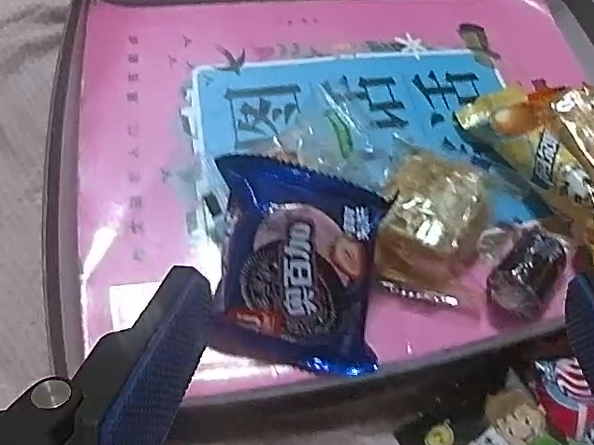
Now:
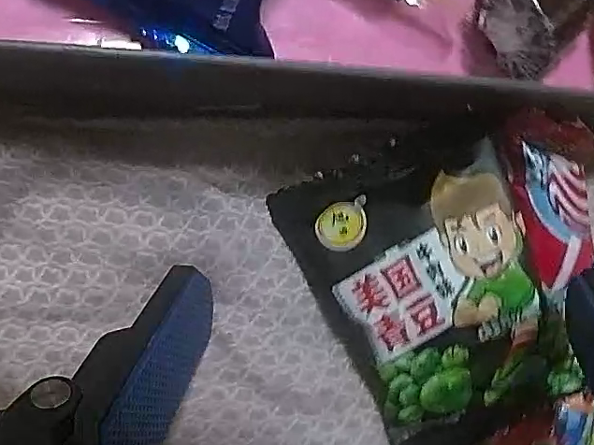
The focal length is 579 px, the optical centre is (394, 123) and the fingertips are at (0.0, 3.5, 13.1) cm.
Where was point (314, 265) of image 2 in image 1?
out of view
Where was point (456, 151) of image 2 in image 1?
[494, 381]
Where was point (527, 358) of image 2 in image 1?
out of view
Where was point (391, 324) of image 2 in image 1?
out of view
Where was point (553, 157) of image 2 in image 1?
[557, 362]
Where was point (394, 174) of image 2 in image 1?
[461, 403]
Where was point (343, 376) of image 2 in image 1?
out of view
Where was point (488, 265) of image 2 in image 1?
[527, 438]
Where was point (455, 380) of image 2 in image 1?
out of view
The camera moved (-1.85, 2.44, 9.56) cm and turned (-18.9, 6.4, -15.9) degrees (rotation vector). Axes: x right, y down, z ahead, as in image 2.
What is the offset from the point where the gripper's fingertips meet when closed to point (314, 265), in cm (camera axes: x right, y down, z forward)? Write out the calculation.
In image 1: out of view, so can't triangulate
Depth ≈ 12.1 cm
Right of the camera = (x - centre x) · depth / focal length = (314 - 394) · 12.1 / 579 = -1.7 cm
Down from the camera = (y - centre y) · depth / focal length = (265 - 123) · 12.1 / 579 = 3.0 cm
From the fingertips = (right, down, depth) - fingertips = (-1.7, 3.0, 12.1) - (0.0, 3.5, 13.1) = (-1.7, -0.5, -1.0) cm
Would closing now pinch that exact spot? yes
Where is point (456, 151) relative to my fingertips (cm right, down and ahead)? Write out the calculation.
In image 1: (494, 381)
Lens distortion: large, but it has little effect on this depth
With the camera's turn undone = (494, 381) rotated by (18.9, -6.4, 15.9) degrees = (381, 183)
Disparity in x = 381 - 456 = -75 px
Pixels from centre = 381 - 394 = -13 px
Depth = (focal length · move right - pixels from centre · move ahead) / disparity = (579 · (-1.85) - (-13) · 9.56) / (-75) = (-1071.15 - (-124.28)) / (-75) = -946.87 / (-75) = 12.6 cm
Right of the camera = (x - centre x) · depth / focal length = (456 - 394) · 12.6 / 579 = 1.3 cm
Down from the camera = (y - centre y) · depth / focal length = (151 - 123) · 12.6 / 579 = 0.6 cm
From the fingertips = (right, down, depth) - fingertips = (1.3, 0.6, 12.6) - (0.0, 3.5, 13.1) = (1.3, -2.9, -0.5) cm
Would closing now pinch that exact spot? no
